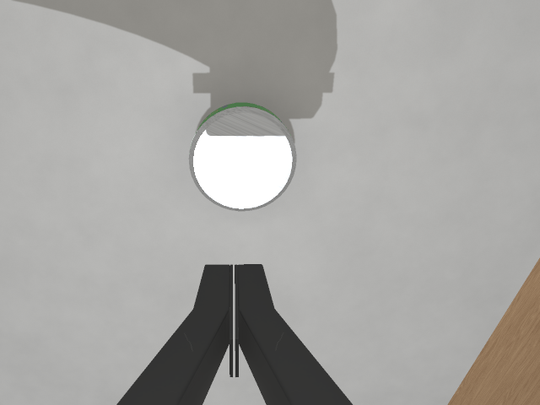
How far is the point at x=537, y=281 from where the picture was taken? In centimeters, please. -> 141.8
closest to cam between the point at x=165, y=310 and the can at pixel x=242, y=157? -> can at pixel x=242, y=157
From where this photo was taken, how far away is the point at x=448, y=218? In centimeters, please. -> 35.9
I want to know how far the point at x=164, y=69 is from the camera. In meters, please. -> 0.283
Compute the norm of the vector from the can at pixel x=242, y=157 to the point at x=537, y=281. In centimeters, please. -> 153.8
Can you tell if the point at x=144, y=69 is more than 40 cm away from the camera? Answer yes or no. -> no
